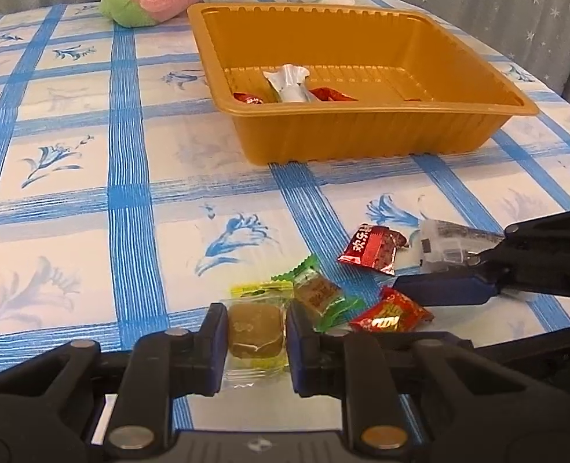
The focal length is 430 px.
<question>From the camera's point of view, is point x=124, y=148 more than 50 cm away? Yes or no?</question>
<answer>no</answer>
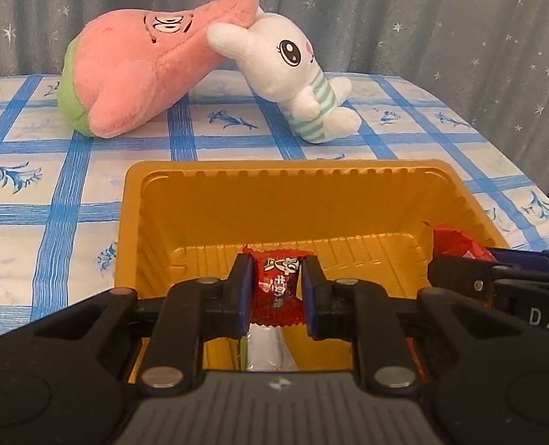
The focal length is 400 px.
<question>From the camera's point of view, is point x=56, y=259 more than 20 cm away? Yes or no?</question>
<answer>yes</answer>
